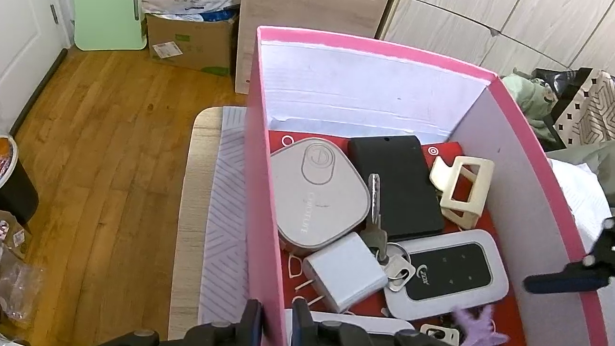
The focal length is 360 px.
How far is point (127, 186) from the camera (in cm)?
106.6
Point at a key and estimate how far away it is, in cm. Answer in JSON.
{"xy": [374, 237], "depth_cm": 24.0}
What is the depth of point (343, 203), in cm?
24.1
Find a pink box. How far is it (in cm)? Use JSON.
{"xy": [313, 81], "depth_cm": 25.3}
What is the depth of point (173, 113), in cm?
122.4
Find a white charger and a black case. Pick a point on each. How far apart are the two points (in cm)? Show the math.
White charger: pixel (342, 272), depth ≈ 22.8 cm
Black case: pixel (411, 214), depth ≈ 24.9 cm
Difference in the image plane ≈ 6.9 cm
Depth difference = 24.9 − 22.8 = 2.1 cm
Distance = √(difference in the image plane² + depth difference²) = √(6.9² + 2.1²) = 7.2 cm
